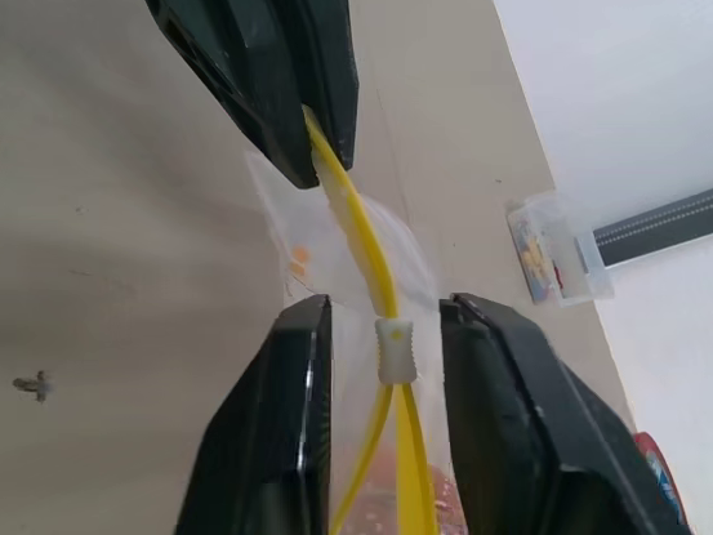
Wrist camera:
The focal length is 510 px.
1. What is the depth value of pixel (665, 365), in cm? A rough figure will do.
71 cm
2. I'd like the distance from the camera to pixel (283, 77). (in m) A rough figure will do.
0.09 m
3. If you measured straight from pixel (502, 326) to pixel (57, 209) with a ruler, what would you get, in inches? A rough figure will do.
5 in
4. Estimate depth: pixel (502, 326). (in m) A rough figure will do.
0.07 m
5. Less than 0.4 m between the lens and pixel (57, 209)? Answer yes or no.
yes
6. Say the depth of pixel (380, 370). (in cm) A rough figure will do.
10 cm
